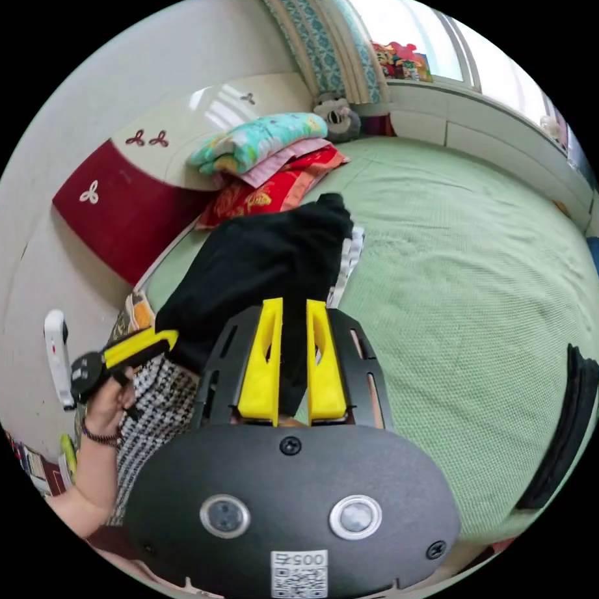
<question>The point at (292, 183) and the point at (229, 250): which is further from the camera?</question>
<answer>the point at (292, 183)</answer>
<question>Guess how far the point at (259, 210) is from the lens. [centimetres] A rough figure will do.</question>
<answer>54 centimeters</answer>
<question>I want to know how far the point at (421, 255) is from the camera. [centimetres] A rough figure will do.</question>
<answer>34 centimeters</answer>
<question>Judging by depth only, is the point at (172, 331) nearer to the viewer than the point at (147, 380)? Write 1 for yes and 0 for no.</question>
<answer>1</answer>
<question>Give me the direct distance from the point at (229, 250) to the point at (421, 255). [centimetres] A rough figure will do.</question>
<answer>40 centimeters</answer>
